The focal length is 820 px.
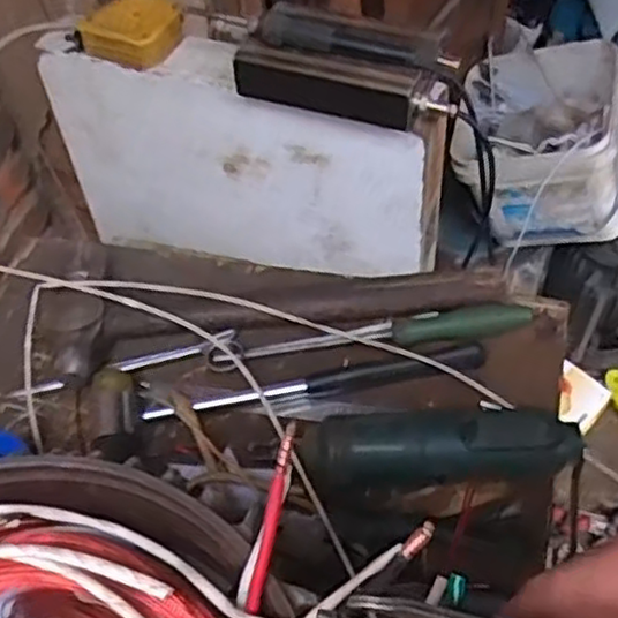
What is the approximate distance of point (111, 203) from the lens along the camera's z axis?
84.6 cm

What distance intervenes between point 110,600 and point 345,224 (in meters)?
0.510

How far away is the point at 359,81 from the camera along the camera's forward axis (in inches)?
23.62

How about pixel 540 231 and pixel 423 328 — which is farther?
pixel 540 231

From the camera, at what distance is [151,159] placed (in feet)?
2.532

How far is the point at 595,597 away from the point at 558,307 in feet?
1.353

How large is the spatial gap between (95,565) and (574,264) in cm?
114.4

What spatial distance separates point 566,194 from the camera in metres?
1.119

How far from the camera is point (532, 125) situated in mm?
1160

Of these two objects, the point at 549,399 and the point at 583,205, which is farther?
the point at 583,205

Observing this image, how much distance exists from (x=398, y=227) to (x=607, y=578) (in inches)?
19.42

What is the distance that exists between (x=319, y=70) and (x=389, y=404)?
0.827 feet

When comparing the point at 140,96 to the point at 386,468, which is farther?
the point at 140,96

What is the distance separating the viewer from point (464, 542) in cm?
54.2

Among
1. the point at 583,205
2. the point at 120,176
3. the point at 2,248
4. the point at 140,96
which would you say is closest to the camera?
the point at 140,96

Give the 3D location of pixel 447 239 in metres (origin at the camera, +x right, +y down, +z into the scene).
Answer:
(0.213, -0.107, 1.258)

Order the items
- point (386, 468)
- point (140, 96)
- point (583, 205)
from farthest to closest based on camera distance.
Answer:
1. point (583, 205)
2. point (140, 96)
3. point (386, 468)

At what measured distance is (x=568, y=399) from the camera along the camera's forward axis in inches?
55.10

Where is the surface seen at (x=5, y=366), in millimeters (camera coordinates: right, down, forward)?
(-242, 46, 662)

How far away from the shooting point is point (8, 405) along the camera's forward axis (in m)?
0.641

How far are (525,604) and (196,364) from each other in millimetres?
420

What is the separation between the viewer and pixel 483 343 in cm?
61.7

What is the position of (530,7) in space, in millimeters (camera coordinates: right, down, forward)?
(445, -605, 1647)
